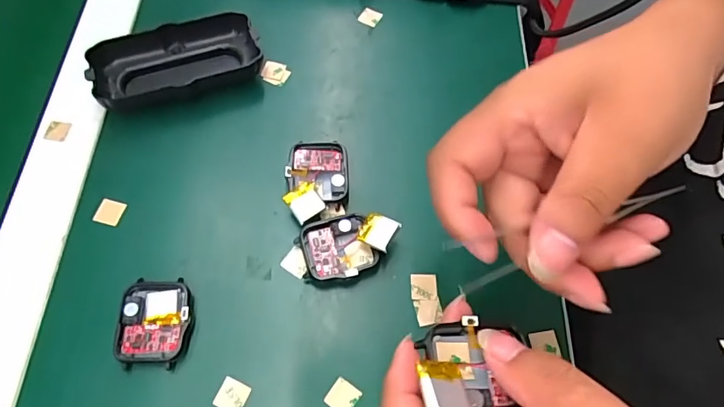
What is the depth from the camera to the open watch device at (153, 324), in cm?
27.0
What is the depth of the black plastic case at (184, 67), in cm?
33.8
